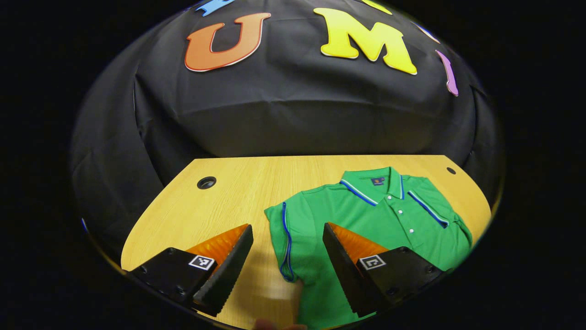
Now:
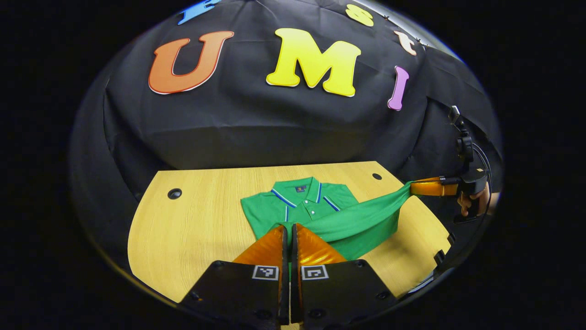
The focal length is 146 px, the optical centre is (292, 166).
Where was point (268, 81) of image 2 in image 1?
[324, 52]
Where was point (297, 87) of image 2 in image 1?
[357, 59]
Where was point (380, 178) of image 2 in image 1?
[454, 172]
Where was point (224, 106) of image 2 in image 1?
[275, 78]
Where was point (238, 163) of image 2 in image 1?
[295, 150]
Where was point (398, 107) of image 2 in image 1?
[456, 92]
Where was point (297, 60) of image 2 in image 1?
[349, 34]
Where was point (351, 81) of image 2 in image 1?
[409, 59]
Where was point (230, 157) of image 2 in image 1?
[285, 142]
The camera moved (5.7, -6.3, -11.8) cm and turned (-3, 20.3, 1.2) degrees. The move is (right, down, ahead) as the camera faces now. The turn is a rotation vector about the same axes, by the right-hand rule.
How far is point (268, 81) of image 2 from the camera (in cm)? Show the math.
Match in image 1: (324, 52)
Lens distortion: too large to triangulate
Estimated depth ~ 38.1 cm
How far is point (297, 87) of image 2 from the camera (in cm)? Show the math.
Match in image 1: (357, 59)
Lens distortion: too large to triangulate
Estimated depth ~ 41.3 cm
